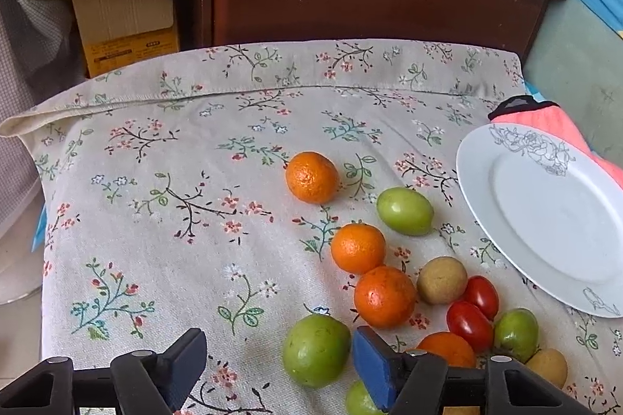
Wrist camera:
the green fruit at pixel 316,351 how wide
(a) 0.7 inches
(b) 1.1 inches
b
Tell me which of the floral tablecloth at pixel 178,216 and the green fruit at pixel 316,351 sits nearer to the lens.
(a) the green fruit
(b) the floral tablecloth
a
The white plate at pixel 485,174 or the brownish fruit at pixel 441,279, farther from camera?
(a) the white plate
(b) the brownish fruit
a
